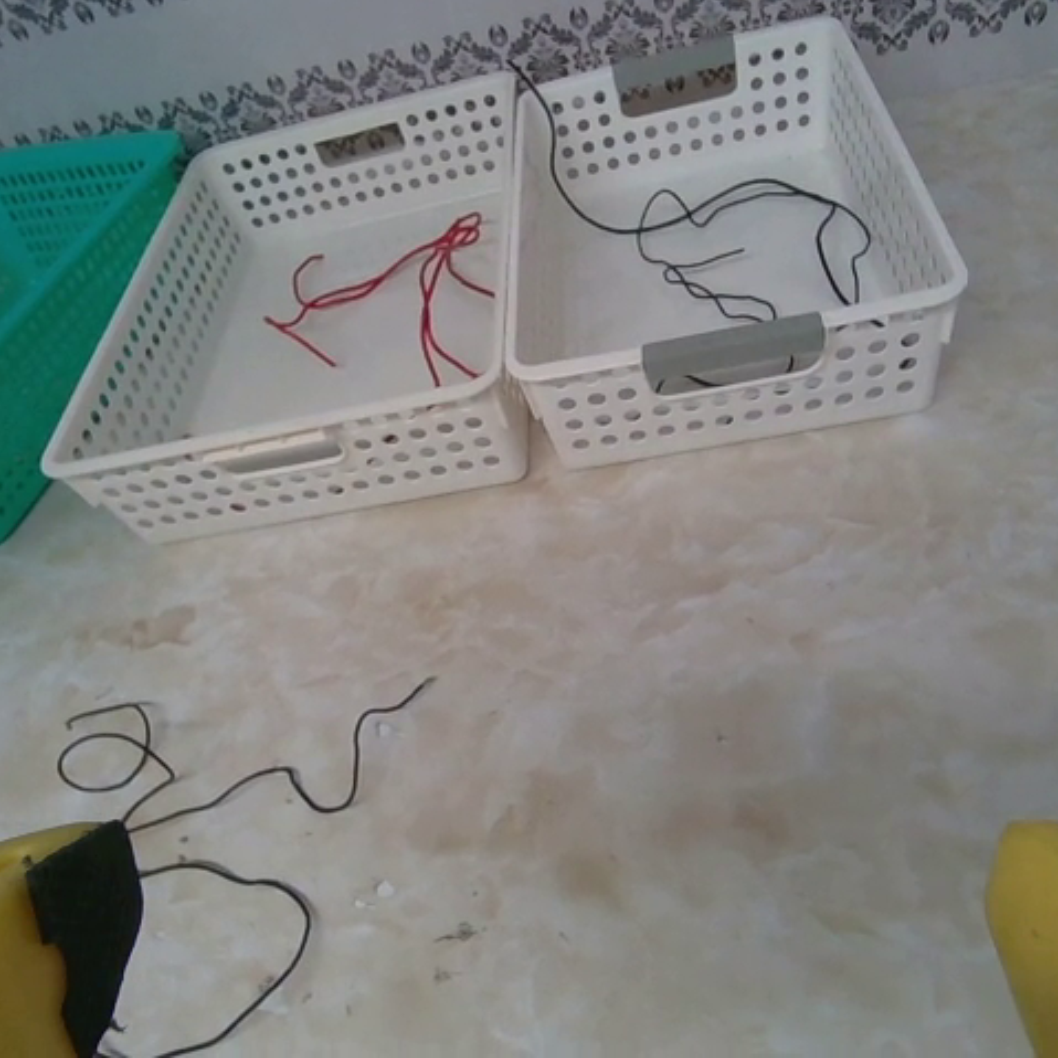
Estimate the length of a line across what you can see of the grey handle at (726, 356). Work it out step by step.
Real size ≈ 8.0 cm
Endpoints: (645, 373), (825, 337)
Apparent size = √((825 − 645)² + (373 − 337)²) = 184 px
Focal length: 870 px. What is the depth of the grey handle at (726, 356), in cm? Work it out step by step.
Depth = focal length × real size / apparent size = 870 × 8.0 / 184 = 37.8 cm
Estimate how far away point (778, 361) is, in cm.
39.0
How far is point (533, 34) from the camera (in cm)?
61.4
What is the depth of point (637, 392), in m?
0.415
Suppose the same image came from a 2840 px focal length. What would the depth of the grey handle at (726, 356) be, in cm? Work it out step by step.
Depth = focal length × real size / apparent size = 2840 × 8.0 / 184 = 123.5 cm
